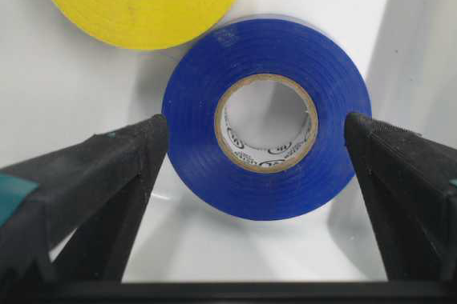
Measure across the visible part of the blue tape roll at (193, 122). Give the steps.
Physical size ≈ 7.3 cm
Edges: (235, 216), (291, 20)
Size in pixels = √((291 - 235)² + (216 - 20)²) = 204 px
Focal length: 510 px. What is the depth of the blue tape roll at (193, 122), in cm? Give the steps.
Distance = focal length · physical size / size in pixels = 510 · 7.3 / 204 = 18.2 cm
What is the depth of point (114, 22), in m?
0.17
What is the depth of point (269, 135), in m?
0.20
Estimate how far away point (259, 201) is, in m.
0.18
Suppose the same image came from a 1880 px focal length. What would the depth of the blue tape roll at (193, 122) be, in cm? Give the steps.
Distance = focal length · physical size / size in pixels = 1880 · 7.3 / 204 = 67.3 cm
